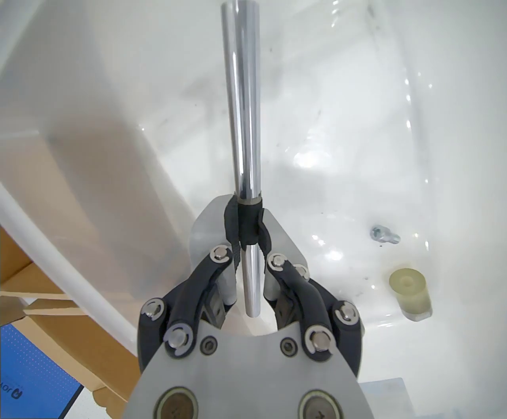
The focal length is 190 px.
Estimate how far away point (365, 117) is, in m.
0.114
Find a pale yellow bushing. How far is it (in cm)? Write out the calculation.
Location: (410, 294)
Edges: (397, 300), (427, 287)
Span in the image = √((427 − 397)² + (300 − 287)²) = 33 px
Real span ≈ 2.6 cm
Distance = focal length × real span / span in the image = 190 × 2.6 / 33 = 15.0 cm
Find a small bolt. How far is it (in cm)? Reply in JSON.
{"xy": [385, 234], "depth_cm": 14.4}
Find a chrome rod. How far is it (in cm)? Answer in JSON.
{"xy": [242, 119], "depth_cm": 8.9}
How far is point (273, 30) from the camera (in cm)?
10.4
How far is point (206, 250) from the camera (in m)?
0.097
